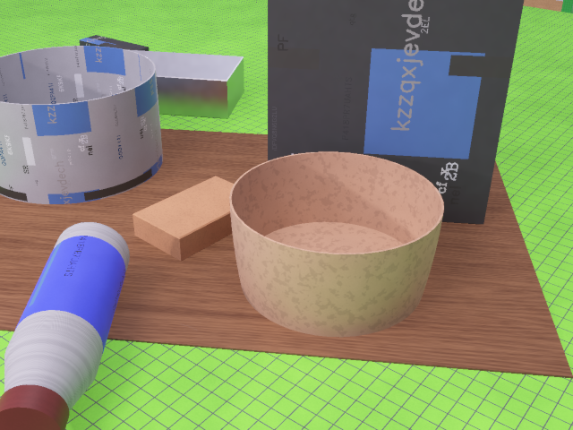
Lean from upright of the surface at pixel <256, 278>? Approx. 6 degrees.
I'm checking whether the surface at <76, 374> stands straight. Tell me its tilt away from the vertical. Approx. 21 degrees.
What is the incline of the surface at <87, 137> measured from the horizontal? Approx. 90 degrees.
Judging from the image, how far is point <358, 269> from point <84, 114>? Approx. 23.6 cm.
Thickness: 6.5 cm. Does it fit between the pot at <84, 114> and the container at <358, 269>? Yes.
